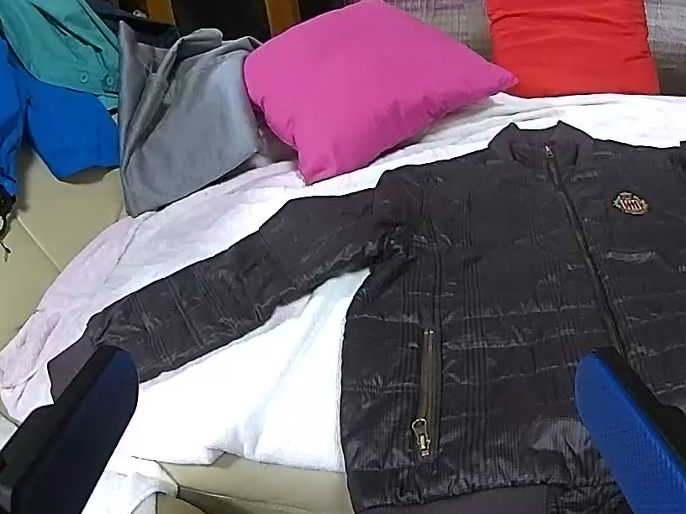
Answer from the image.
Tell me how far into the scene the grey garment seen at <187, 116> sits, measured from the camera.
91.5 cm.
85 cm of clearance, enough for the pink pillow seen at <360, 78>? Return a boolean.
True
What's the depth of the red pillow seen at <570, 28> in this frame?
108.8 cm.
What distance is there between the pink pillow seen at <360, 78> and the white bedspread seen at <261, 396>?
55.5 cm.
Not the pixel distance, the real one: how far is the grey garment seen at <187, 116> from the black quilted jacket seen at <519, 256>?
65.3 cm.
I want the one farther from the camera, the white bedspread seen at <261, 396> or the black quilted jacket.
The black quilted jacket.
